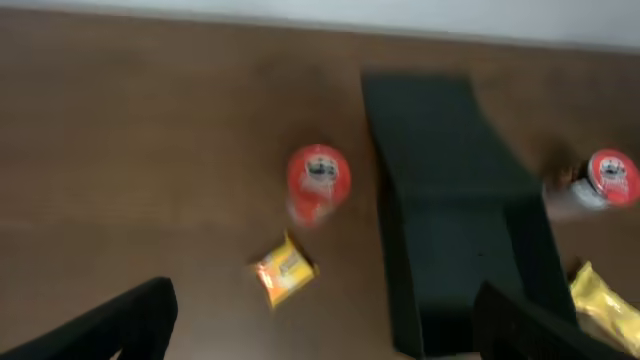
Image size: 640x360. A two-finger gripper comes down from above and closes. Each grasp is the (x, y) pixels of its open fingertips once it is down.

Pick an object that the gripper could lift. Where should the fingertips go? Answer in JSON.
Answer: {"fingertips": [[281, 172], [352, 196]]}

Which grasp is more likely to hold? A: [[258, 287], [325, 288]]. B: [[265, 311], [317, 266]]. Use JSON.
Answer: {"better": "B", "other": "slips"}

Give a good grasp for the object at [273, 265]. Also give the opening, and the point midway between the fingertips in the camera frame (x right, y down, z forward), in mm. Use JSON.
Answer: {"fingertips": [[250, 264], [320, 275]], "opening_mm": 90, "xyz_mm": [-47, 114, 414]}

